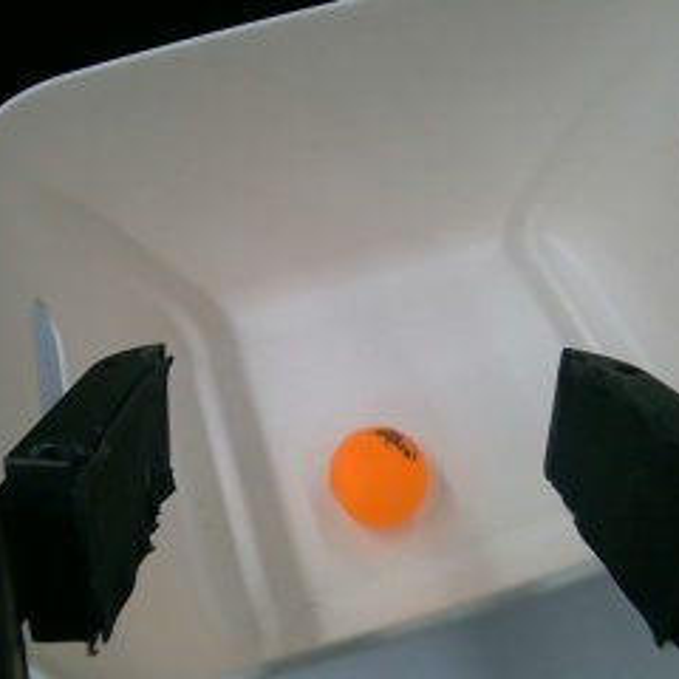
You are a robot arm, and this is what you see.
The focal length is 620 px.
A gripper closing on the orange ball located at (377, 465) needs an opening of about 4.1 centimetres.
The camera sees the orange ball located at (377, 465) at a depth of 25.7 centimetres.
